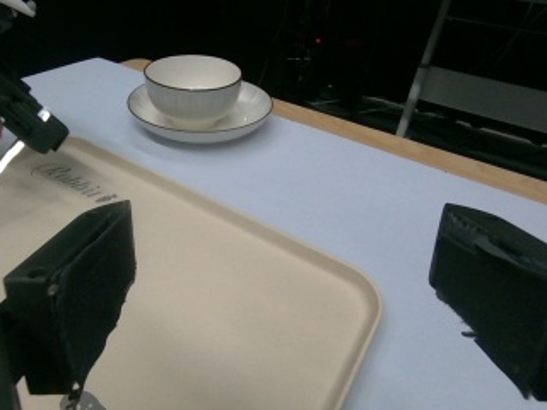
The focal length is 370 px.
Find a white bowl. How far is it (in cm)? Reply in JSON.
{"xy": [192, 81], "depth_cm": 47.5}
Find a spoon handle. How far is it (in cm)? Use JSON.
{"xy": [17, 146], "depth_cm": 30.2}
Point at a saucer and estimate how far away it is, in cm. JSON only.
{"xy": [247, 115], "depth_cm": 46.5}
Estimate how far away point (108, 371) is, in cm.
21.7
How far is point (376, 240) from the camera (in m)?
0.326
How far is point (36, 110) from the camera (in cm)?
31.2
